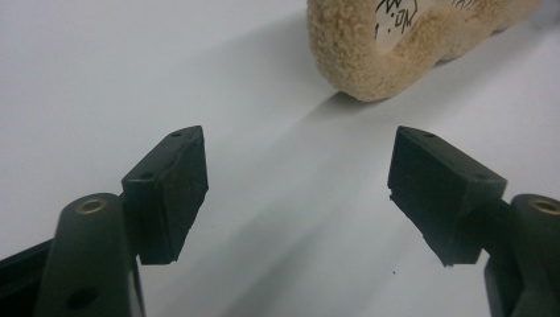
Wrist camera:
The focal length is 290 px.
- camera depth of the spot at pixel (287, 266): 12.5 cm
- camera-to-spot at pixel (241, 184) distance: 14.4 cm
- more distant of the spot at pixel (288, 107) / the spot at pixel (429, 238): the spot at pixel (288, 107)
- camera depth of the spot at pixel (429, 296): 12.7 cm
- the spot at pixel (13, 128) camera depth: 14.0 cm
- the spot at pixel (288, 107)–the spot at pixel (287, 266) distance: 9.4 cm
- the spot at pixel (173, 288) depth from viewpoint: 11.4 cm
